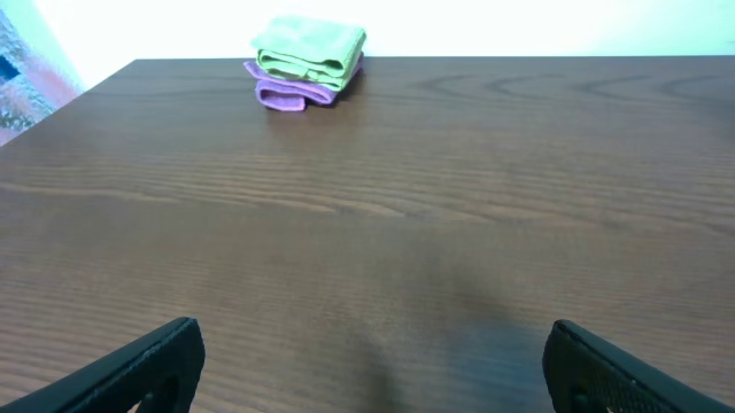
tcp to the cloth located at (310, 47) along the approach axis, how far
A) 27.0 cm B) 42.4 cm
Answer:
B
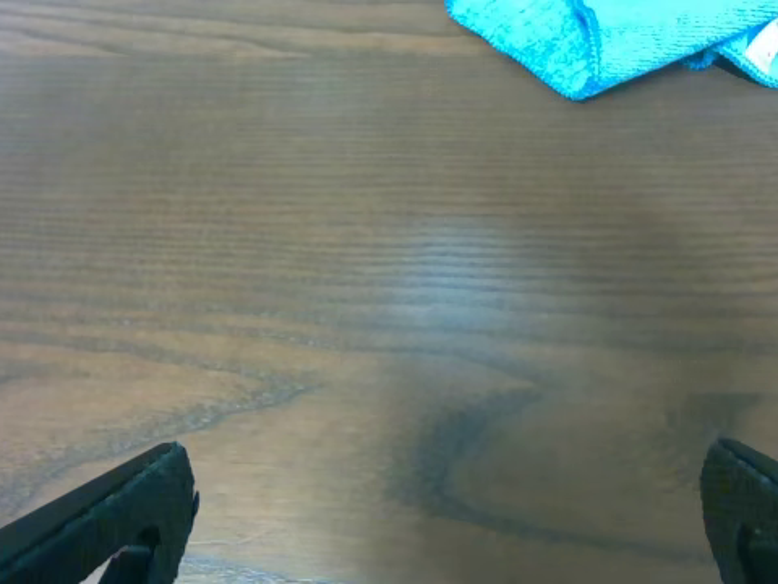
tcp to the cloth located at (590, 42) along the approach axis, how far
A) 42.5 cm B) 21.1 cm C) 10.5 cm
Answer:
B
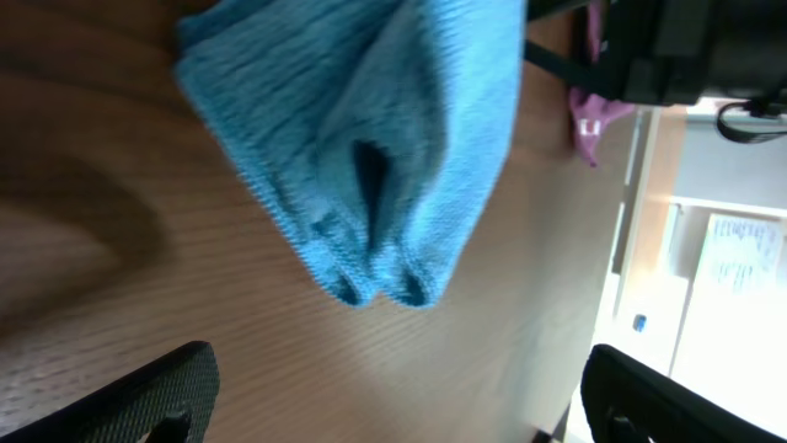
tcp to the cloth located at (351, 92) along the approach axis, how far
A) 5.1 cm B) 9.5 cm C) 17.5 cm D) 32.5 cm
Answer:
A
